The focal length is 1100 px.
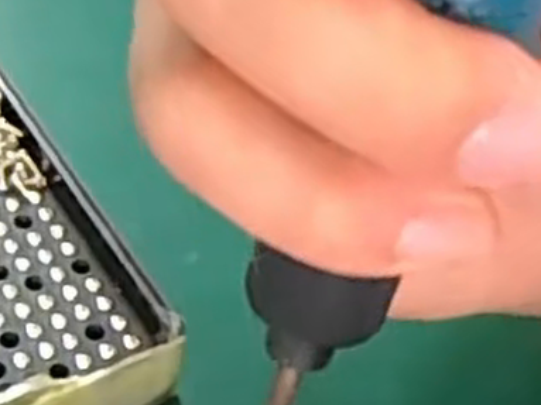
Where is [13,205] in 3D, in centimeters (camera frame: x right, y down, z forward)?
(-6.2, 0.1, 26.1)

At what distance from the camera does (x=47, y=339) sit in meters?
0.237

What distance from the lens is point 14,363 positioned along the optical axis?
0.756 feet

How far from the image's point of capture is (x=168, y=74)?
0.444 feet

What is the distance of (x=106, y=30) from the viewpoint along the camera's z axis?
0.340m

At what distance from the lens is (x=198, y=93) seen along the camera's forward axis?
0.435 feet

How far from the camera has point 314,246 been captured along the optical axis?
5.25 inches

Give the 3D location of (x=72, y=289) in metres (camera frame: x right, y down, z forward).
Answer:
(-0.045, 0.020, 0.248)

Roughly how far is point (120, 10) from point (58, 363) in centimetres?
14.9

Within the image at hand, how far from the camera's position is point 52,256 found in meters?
0.254

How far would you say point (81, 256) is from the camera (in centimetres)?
25.5

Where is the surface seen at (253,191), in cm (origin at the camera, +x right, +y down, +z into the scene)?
(-0.2, -0.1, 13.3)

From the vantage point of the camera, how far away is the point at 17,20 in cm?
33.5

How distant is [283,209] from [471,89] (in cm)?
2.5

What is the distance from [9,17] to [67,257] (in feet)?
0.367
